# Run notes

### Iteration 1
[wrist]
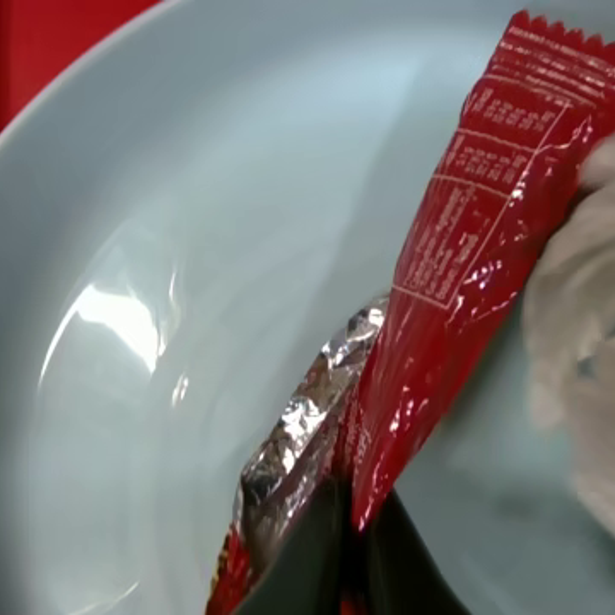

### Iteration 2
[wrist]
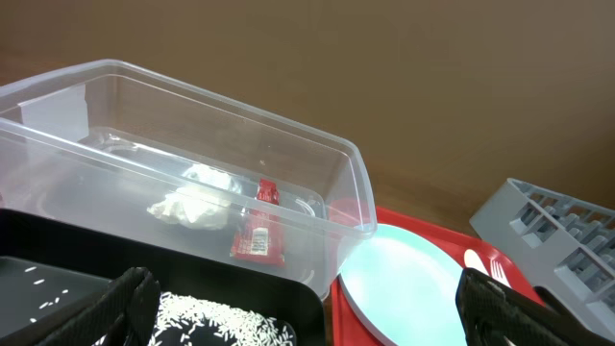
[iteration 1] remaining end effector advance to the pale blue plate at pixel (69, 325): 1.5 centimeters
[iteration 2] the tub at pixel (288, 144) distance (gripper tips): 31.1 centimeters
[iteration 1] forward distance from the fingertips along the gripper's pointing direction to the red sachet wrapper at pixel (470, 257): 0.5 centimeters
